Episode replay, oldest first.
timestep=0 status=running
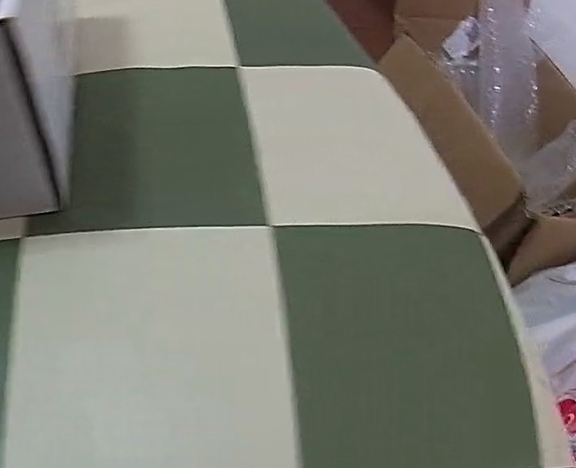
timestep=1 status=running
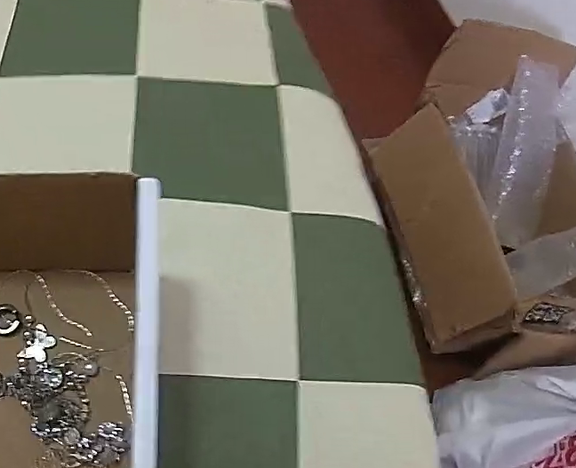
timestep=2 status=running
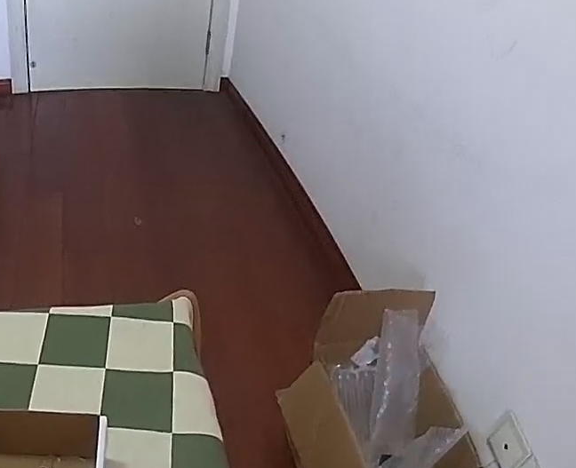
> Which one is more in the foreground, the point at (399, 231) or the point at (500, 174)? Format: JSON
{"value": "point at (500, 174)"}
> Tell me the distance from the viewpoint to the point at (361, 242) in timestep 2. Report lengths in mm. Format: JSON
{"value_mm": 1429}
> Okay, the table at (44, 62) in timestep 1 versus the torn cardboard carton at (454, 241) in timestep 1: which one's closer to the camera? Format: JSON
{"value": "table"}
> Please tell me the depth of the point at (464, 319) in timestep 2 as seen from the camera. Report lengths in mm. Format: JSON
{"value_mm": 1016}
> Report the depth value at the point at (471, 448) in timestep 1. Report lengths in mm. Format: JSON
{"value_mm": 611}
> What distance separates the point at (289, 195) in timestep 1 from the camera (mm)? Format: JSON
{"value_mm": 270}
